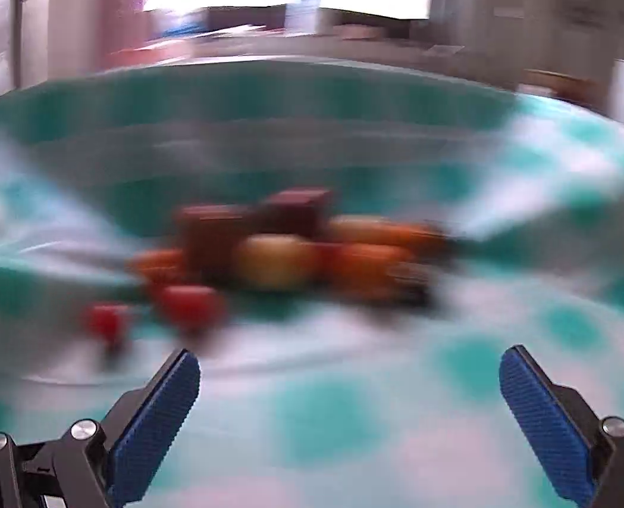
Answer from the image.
I'm trying to figure out how much farther back pixel [137, 1] is than pixel [141, 262]. Any idea?
a: 77 millimetres
b: 154 millimetres
Answer:
b
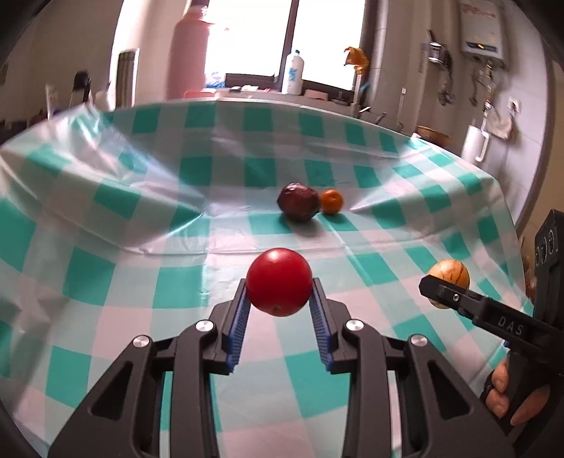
I'm trying to figure out how much farther back the small orange at [331, 202] is than the red tomato at [279, 282]. Any idea?
a: 77 millimetres
b: 43 millimetres
c: 249 millimetres
d: 139 millimetres
Answer:
c
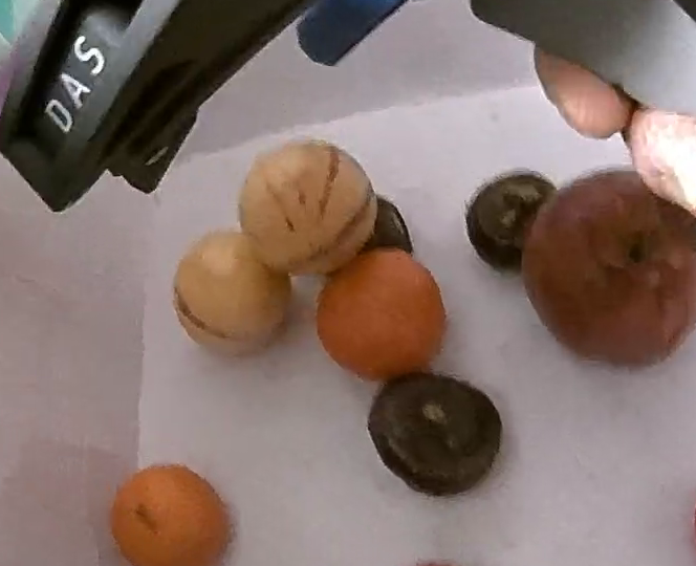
I'm trying to figure out how much farther back pixel [280, 258] is than the white box at [21, 390]. Any idea?
a: 30 millimetres
b: 42 millimetres
Answer:
a
